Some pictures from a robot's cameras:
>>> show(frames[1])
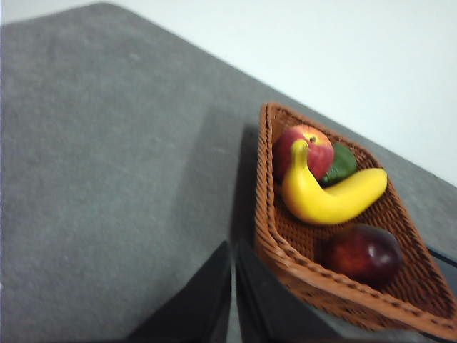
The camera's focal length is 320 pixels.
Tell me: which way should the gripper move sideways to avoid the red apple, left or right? Left.
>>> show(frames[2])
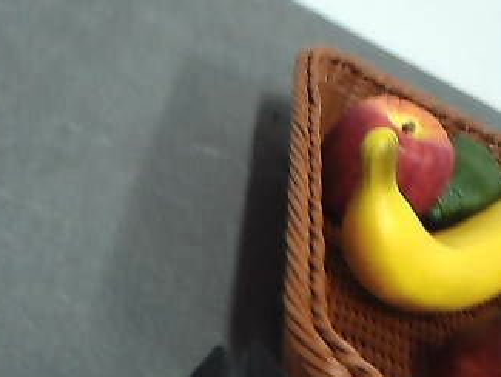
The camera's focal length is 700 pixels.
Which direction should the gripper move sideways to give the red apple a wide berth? Left.
